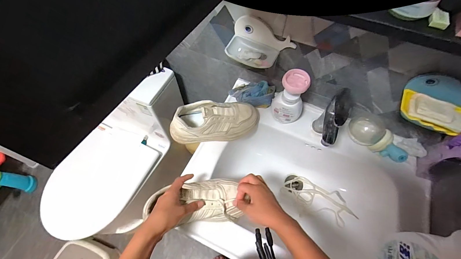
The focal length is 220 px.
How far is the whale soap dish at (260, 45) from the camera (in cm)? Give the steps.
Edge pixels: (237, 19), (295, 48)
True size parallel to the image plane ≈ 16.0 cm
Size in the image = √((295 − 237)² + (48 − 19)²) = 65 px
Distance = focal length × true size / size in the image = 220 × 16.0 / 65 = 54.2 cm
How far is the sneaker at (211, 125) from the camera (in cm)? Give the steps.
Edge pixels: (170, 124), (259, 117)
True size parallel to the image plane ≈ 24.2 cm
Size in the image = √((259 − 170)² + (124 − 117)²) = 89 px
Distance = focal length × true size / size in the image = 220 × 24.2 / 89 = 59.8 cm
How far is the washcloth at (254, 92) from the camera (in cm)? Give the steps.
Edge pixels: (229, 91), (271, 104)
True size parallel to the image plane ≈ 13.1 cm
Size in the image = √((271 − 229)² + (104 − 91)²) = 44 px
Distance = focal length × true size / size in the image = 220 × 13.1 / 44 = 65.5 cm
